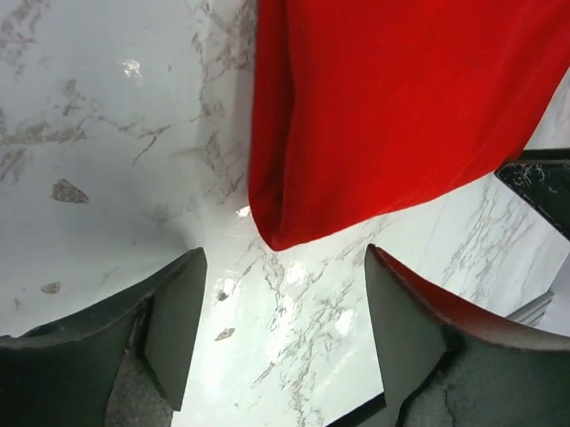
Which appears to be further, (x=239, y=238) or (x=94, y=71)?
(x=239, y=238)

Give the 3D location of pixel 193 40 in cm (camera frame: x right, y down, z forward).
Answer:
(-2.8, -5.4, 11.8)

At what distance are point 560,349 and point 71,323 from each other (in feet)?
0.26

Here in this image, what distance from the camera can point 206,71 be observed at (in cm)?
12.5

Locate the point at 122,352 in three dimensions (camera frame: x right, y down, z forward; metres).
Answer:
(-0.031, 0.027, 0.074)

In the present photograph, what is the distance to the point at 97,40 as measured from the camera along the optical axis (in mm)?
103

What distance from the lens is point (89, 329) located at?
2.81 inches

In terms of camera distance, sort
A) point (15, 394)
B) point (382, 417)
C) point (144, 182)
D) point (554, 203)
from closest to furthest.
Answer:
1. point (15, 394)
2. point (144, 182)
3. point (554, 203)
4. point (382, 417)

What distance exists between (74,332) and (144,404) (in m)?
0.03

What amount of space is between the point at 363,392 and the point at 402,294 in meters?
0.28

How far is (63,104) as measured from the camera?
10.5 centimetres

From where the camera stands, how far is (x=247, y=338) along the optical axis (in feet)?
0.66

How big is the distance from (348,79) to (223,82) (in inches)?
1.76

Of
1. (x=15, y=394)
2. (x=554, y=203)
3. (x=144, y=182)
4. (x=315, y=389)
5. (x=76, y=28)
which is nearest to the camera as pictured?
(x=15, y=394)

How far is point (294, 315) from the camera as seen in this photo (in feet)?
0.72

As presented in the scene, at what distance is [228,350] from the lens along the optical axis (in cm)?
19.6

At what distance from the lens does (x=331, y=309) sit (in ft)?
0.79

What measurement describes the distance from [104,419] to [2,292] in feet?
0.24

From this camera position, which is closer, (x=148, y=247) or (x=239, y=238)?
(x=148, y=247)

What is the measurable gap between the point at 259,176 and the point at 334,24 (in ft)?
0.20

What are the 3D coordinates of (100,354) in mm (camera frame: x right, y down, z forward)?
(-31, 24, 66)

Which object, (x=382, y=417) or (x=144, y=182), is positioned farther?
(x=382, y=417)

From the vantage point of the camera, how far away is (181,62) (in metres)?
0.12
